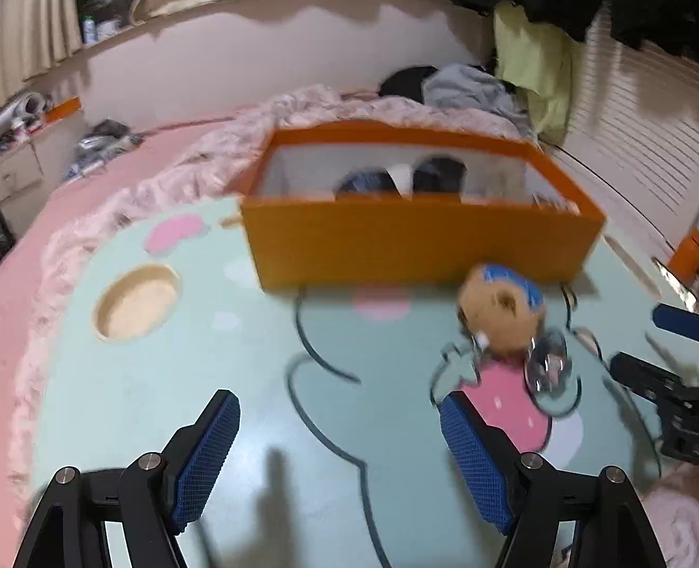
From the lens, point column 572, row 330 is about 17.4 cm away.
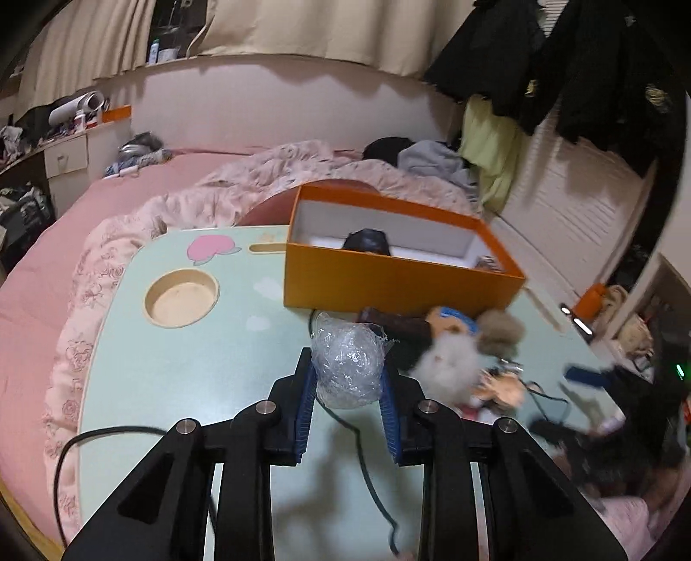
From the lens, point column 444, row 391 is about 14.9 cm away.
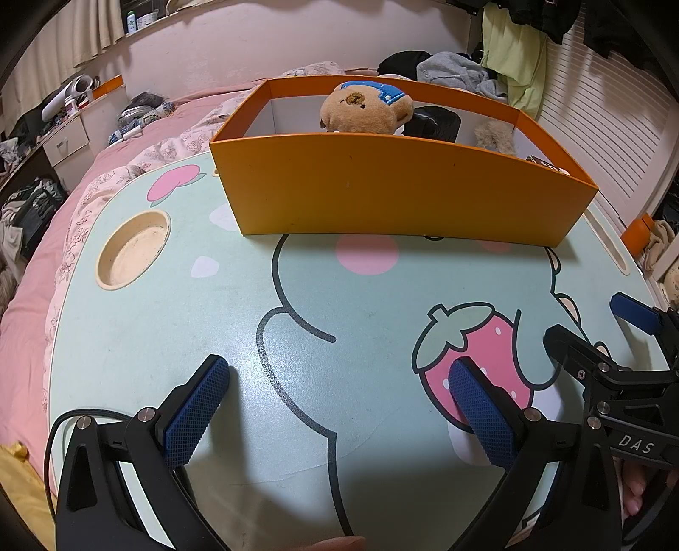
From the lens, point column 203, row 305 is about 12.9 cm away.
